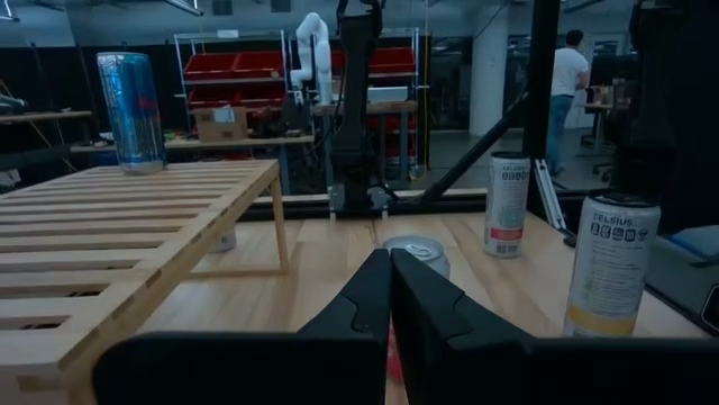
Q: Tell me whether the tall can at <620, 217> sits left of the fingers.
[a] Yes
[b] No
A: [b]
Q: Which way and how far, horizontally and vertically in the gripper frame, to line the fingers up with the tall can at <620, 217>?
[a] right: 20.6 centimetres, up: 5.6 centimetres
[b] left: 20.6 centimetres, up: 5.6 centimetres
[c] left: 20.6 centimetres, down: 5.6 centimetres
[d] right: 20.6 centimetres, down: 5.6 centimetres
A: [d]
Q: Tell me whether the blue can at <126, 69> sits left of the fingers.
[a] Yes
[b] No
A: [a]
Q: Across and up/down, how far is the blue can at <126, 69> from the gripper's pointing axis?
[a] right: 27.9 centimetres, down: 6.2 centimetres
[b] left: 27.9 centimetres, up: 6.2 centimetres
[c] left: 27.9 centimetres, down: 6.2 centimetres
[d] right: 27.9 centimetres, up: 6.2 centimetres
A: [b]
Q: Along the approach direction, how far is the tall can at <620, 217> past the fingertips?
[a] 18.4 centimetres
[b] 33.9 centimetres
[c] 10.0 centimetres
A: [a]
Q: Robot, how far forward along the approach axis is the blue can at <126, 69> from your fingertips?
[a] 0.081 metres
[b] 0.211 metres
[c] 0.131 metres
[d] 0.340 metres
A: [d]
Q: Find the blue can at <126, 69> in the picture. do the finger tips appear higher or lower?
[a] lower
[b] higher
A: [a]
